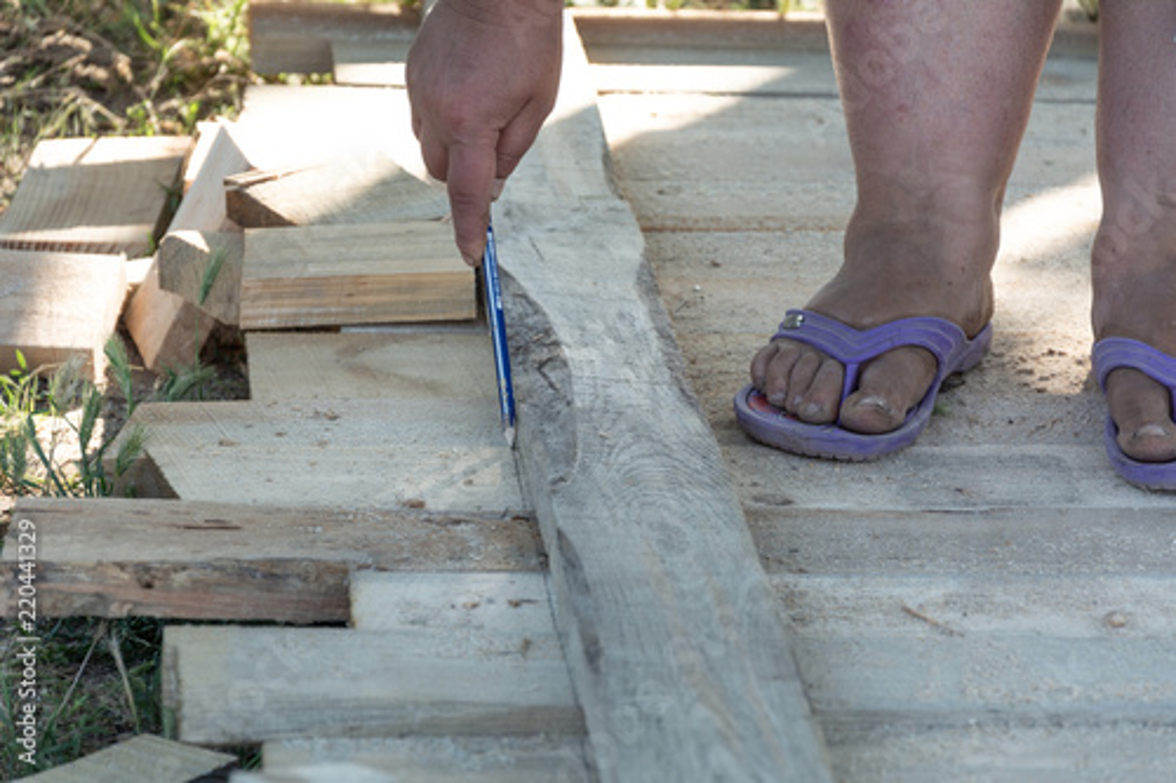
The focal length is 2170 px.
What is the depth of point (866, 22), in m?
1.681
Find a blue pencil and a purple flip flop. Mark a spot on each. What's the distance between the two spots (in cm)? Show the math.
Blue pencil: pixel (499, 337), depth ≈ 159.7 cm
Purple flip flop: pixel (852, 363), depth ≈ 163.7 cm
Gap across the image ≈ 26.5 cm
Depth gap = 163.7 − 159.7 = 4.0 cm
Total distance = √(gap across the image² + depth gap²) = √(26.5² + 4.0²) = 26.8 cm
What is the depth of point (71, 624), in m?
1.442
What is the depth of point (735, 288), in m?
1.863
